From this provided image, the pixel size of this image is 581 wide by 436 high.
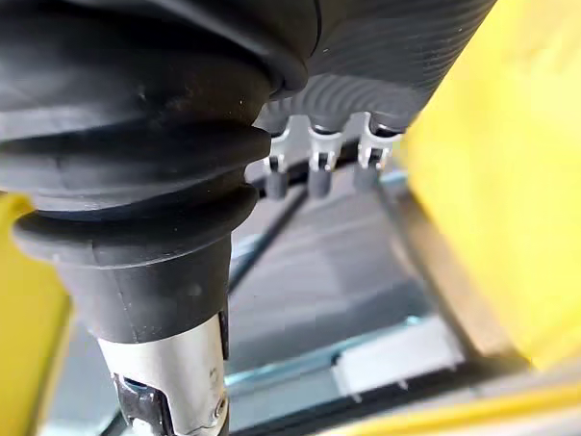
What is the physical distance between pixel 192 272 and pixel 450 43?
90 mm

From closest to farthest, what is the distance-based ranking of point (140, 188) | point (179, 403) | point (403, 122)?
point (140, 188) → point (179, 403) → point (403, 122)

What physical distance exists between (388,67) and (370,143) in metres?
0.065

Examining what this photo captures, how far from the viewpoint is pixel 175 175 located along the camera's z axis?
0.170 feet

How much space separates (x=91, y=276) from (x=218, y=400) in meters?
0.064

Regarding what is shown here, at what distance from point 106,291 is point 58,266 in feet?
0.037

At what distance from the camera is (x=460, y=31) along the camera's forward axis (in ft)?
0.252

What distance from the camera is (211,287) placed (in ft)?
0.255

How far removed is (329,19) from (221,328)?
8.7cm

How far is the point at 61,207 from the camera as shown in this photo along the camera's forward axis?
0.056m

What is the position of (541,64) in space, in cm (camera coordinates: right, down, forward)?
(12.5, -7.7, 15.1)

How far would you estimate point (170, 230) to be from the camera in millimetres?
60

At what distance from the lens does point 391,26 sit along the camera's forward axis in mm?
72

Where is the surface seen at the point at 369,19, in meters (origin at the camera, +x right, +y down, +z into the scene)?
(0.018, -0.045, 0.069)

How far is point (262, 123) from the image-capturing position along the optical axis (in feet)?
0.390

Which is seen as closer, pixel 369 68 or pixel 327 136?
pixel 369 68

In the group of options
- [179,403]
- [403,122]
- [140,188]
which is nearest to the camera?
[140,188]

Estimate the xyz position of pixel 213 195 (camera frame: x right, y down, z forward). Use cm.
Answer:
(-1.8, -0.5, 6.5)

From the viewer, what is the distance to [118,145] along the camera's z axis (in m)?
0.047

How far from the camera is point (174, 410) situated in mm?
85

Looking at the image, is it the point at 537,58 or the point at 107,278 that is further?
the point at 537,58

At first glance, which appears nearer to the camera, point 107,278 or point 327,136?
point 107,278

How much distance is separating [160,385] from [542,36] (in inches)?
8.68
